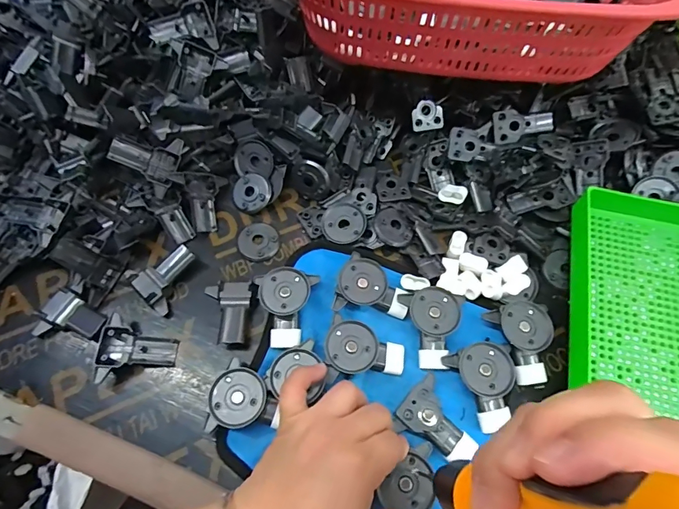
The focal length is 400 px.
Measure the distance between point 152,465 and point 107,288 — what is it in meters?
0.160

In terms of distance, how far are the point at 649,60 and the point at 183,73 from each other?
466 mm

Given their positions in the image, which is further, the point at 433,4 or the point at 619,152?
the point at 619,152

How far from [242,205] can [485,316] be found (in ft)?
0.832

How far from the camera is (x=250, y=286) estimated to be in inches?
13.91

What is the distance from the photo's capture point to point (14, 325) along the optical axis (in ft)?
1.165

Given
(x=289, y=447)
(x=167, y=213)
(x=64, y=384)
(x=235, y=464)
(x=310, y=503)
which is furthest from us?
(x=167, y=213)

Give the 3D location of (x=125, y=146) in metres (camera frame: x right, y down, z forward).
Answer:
(-0.200, -0.101, 0.377)

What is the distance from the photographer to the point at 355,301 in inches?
13.67

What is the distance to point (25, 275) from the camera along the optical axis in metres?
0.372

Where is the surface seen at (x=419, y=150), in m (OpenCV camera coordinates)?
(0.084, -0.109, 0.424)

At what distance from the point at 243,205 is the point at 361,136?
0.141 m

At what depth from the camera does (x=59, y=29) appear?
0.414 m

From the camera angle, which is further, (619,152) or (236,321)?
(619,152)

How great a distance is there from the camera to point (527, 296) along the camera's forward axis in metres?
0.375

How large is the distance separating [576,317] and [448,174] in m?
0.181

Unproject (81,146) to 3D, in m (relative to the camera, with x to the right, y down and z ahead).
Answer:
(-0.257, -0.107, 0.402)

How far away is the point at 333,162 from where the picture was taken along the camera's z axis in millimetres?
415

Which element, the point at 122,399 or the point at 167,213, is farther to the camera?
the point at 167,213

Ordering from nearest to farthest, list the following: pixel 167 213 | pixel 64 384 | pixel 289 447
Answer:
1. pixel 289 447
2. pixel 64 384
3. pixel 167 213

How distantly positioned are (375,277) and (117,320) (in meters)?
0.224

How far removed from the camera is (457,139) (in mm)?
396

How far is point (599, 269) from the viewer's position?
1.207 ft
